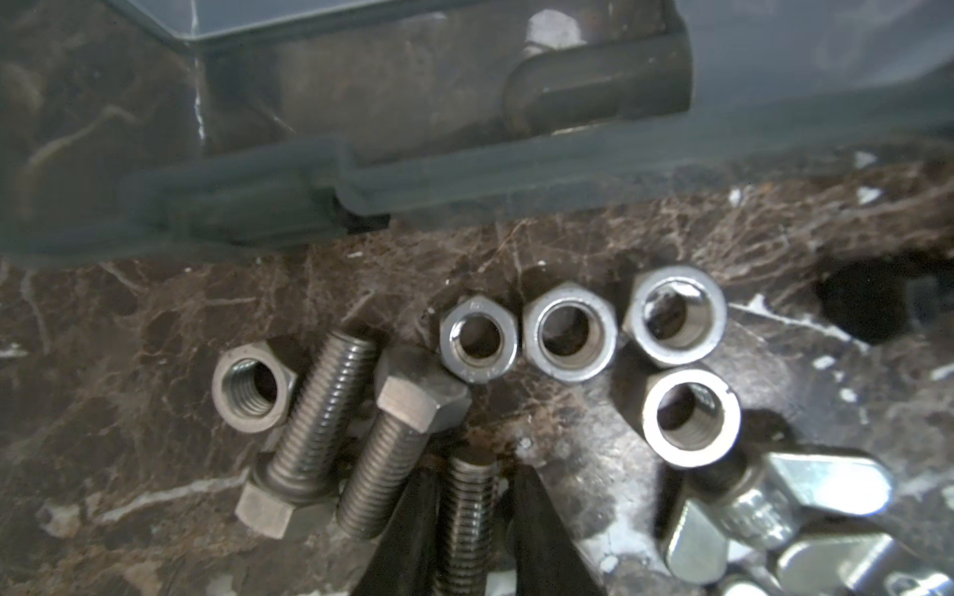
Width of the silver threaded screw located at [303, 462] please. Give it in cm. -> About 1.5 centimetres, judging by the image.
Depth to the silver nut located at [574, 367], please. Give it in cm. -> Close to 8.8 centimetres.
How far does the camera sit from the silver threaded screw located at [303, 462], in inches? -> I'd say 3.6 inches.
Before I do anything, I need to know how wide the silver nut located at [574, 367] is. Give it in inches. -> Approximately 0.9 inches.
